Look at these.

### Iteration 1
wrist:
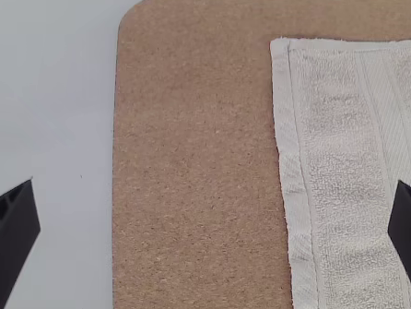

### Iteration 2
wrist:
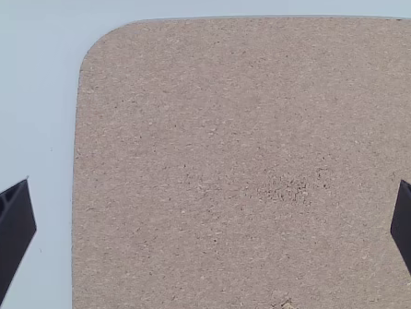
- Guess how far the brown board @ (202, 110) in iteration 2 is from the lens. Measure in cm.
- It's 30.5 centimeters away.
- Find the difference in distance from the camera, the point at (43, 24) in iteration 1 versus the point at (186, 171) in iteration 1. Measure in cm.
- Roughly 6.6 centimeters farther from the camera.
